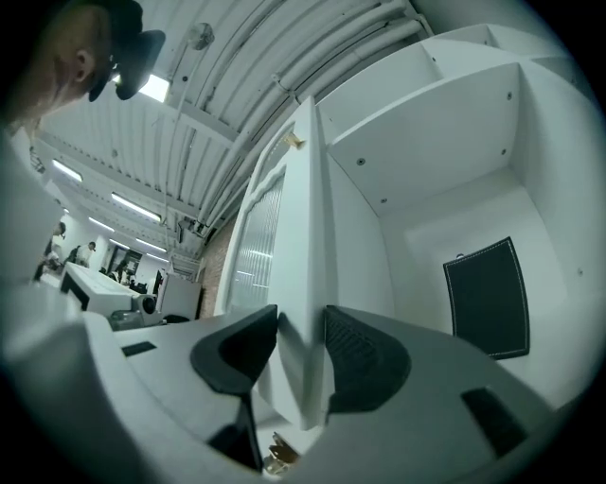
(1) Which is the more faraway one, the spot at pixel [220, 207] or the spot at pixel [425, 299]?
Solution: the spot at pixel [220, 207]
(2) Which is the more faraway one, the spot at pixel [247, 124] or the spot at pixel [173, 247]?
Solution: the spot at pixel [173, 247]
(3) Which is the more faraway one, the spot at pixel [409, 269] or the spot at pixel [204, 278]?
Solution: the spot at pixel [204, 278]
(4) How far away does the spot at pixel [404, 122] sit from the point where this was shot?
Solution: around 14.4 centimeters
